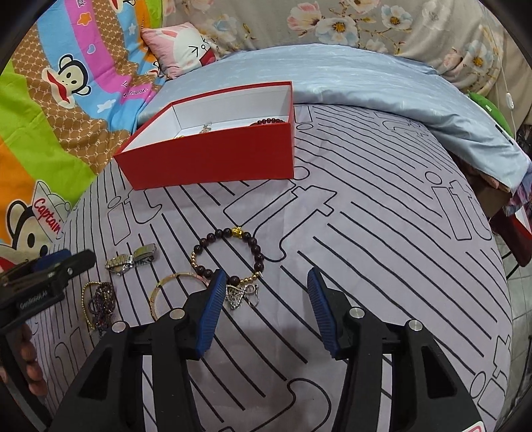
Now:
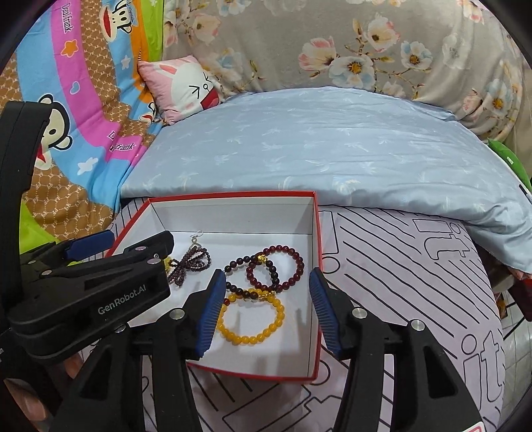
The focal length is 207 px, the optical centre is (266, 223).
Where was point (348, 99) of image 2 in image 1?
[332, 52]
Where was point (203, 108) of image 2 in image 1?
[202, 64]
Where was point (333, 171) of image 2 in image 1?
[308, 83]
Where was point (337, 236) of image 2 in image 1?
[311, 115]
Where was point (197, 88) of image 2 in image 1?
[196, 48]
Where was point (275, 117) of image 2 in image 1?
[266, 63]
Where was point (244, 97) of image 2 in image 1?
[239, 54]
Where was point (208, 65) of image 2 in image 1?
[205, 30]
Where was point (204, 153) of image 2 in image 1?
[209, 85]
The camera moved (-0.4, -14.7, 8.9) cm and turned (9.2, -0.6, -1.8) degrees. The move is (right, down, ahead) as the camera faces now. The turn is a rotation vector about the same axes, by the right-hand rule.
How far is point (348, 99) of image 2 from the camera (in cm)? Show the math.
Same point in image 1: (332, 52)
Lens distortion: too large to triangulate
Depth ≈ 69.7 cm
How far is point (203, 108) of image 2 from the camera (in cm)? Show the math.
Same point in image 1: (202, 64)
Lens distortion: too large to triangulate
Depth ≈ 80.2 cm
